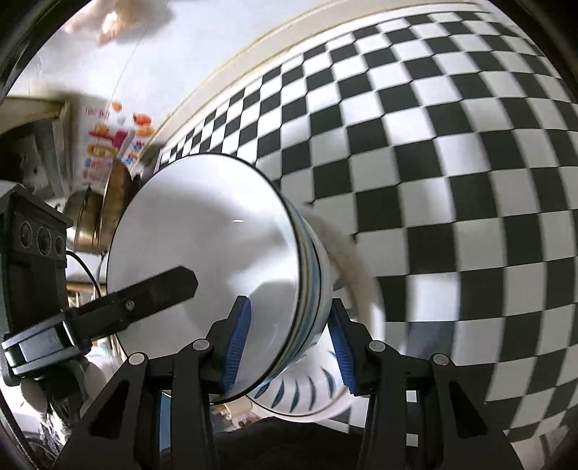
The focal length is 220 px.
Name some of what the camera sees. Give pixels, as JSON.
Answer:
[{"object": "grey bowl", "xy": [202, 246]}, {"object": "brass-coloured pot", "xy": [86, 224]}, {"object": "plate", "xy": [314, 394]}]

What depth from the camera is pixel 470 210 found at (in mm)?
116

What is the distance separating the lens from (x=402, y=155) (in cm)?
15.0

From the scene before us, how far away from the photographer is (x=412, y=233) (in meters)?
0.144

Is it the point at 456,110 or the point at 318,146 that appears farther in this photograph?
the point at 318,146

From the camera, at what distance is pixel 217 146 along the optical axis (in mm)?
317

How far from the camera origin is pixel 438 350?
12.0 cm

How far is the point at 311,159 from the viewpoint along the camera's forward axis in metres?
0.205

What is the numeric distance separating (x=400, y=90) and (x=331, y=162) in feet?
0.329

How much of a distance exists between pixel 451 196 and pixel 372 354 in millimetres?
126

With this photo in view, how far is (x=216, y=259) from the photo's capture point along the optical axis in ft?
0.485

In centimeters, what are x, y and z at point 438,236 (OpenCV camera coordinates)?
(10.5, -0.5, 13.1)

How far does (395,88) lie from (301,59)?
155mm

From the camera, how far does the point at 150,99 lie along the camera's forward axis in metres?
0.329

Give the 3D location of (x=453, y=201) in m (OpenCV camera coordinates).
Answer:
(0.117, -0.029, 0.125)

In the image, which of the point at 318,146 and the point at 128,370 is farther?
the point at 318,146

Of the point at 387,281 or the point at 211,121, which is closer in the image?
the point at 387,281

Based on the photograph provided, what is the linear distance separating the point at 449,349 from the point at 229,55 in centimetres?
45.4
